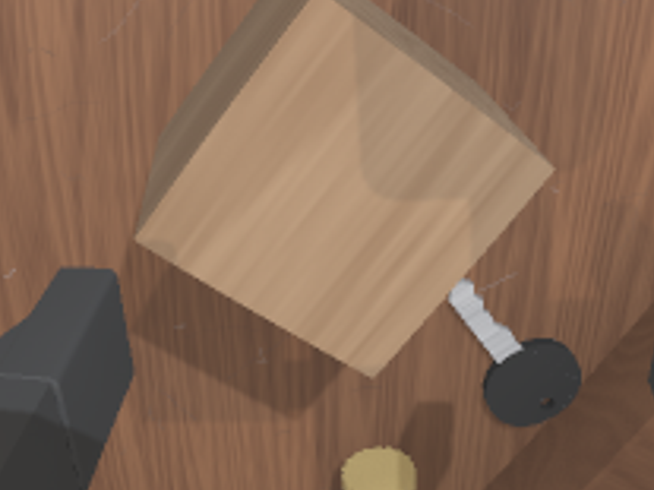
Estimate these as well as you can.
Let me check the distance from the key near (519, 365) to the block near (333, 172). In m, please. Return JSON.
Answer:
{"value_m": 0.103}
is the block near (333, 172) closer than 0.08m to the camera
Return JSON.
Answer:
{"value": false}
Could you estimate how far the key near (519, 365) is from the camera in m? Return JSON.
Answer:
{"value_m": 0.215}
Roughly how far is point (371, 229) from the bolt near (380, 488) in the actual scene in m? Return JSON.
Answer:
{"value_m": 0.097}
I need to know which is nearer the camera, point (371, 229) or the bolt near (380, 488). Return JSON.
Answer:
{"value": "point (371, 229)"}
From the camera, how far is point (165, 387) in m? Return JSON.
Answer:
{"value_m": 0.211}
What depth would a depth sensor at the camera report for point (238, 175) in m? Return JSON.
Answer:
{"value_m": 0.134}
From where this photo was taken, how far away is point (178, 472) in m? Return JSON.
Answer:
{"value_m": 0.224}
